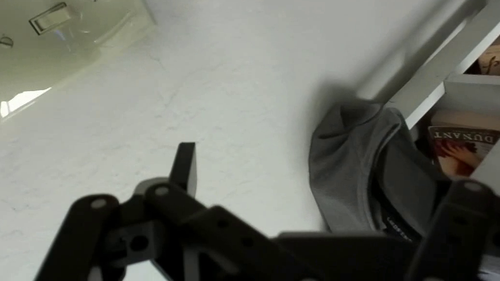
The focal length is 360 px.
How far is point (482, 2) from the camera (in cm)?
61.4
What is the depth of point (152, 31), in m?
0.269
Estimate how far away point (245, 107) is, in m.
0.347
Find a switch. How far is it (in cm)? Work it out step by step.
Location: (56, 15)
Endpoints: (34, 28), (69, 8)
Size in pixels = √((69 − 34)² + (28 − 8)²) = 40 px
Physical size ≈ 2.5 cm
Distance = focal length × physical size ÷ size in pixels = 360 × 2.5 ÷ 40 = 22.5 cm
